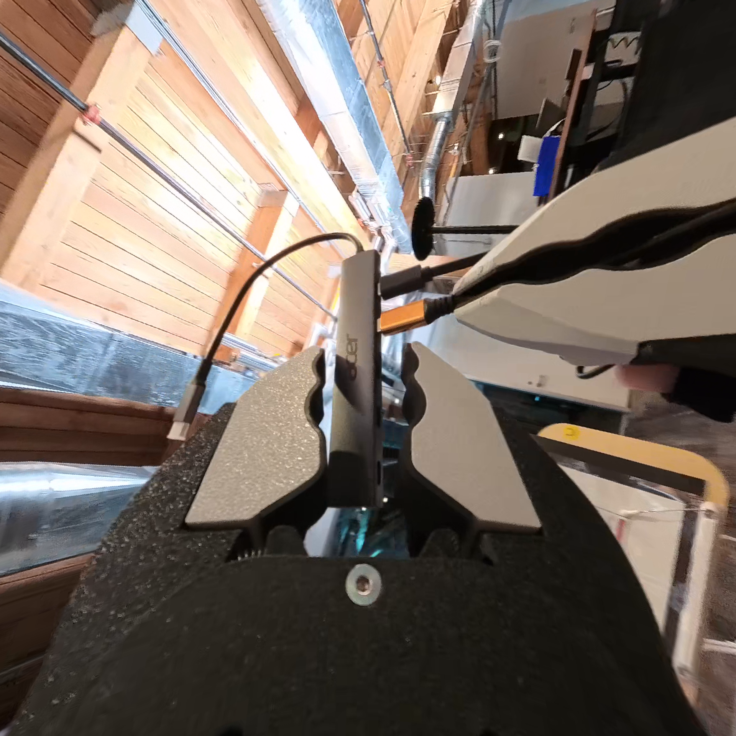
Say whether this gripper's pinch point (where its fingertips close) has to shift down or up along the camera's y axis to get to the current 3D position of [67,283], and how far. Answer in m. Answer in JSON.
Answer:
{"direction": "up", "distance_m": 0.468}

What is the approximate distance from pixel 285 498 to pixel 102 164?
101.12 inches

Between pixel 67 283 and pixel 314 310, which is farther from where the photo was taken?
pixel 314 310

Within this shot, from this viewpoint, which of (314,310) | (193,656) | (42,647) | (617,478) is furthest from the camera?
(314,310)

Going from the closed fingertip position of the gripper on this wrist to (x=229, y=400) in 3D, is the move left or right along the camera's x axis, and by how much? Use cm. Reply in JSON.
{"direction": "left", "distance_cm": 95.3}

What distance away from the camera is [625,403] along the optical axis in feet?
11.294

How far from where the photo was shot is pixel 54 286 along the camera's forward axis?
1.698 metres

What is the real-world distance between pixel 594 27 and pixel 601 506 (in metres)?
3.104

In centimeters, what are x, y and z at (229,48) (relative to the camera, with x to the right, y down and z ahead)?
(-76.5, -176.7, 171.0)

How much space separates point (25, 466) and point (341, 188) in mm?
3627

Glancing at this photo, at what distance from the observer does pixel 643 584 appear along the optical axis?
1.398 ft

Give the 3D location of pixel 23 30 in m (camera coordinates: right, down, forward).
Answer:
(-1.604, -1.572, 1.437)

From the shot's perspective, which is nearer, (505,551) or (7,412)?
(505,551)

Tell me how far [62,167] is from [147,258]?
0.668 meters

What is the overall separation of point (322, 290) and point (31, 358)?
2.823 meters

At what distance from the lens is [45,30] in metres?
1.495

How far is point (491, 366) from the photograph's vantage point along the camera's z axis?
411.3 cm

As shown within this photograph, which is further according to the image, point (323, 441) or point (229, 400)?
point (229, 400)

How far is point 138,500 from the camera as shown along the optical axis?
0.065 meters

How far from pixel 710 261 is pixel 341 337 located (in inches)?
4.59

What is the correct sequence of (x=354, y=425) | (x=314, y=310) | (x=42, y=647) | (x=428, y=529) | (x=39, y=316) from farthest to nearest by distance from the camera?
1. (x=314, y=310)
2. (x=42, y=647)
3. (x=39, y=316)
4. (x=354, y=425)
5. (x=428, y=529)

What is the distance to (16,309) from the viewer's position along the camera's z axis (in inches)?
45.96

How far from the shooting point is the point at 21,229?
4.488 feet

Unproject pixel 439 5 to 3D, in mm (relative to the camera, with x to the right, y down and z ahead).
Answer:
(1002, -5057, 4304)

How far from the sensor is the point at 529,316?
0.319 ft

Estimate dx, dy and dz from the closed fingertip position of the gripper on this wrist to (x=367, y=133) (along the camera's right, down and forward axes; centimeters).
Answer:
(-0.1, -189.1, 235.8)

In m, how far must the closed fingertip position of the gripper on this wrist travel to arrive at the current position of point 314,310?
3.721
